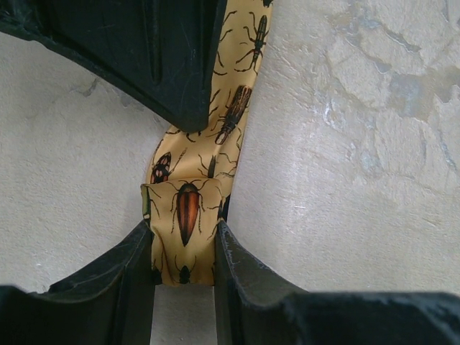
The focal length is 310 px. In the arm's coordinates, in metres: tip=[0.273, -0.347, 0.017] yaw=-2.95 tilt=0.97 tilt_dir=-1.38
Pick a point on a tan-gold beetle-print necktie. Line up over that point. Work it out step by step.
Tan-gold beetle-print necktie: pixel (185, 190)
Where the gripper would land: (186, 224)
Offset right in the image ≈ 0.000 m
Offset up in the image ≈ 0.015 m
Image right, in the arm's axes = (cos(yaw), sin(yaw)) = (cos(-2.95), sin(-2.95)) = (-0.982, -0.190)
Image up, in the arm's axes = (-sin(yaw), cos(yaw)) = (0.190, -0.982)
Move = offset right · image right + offset up · image up = 0.000 · (-0.982, -0.190) + 0.015 · (0.190, -0.982) = (0.003, -0.015) m
New position = tip + move = (0.273, -0.347) + (0.003, -0.015) = (0.276, -0.362) m
Distance to move = √(0.003² + (-0.015)²) = 0.015 m
Already lined up (within 0.02 m)? 0.015 < 0.02, so yes
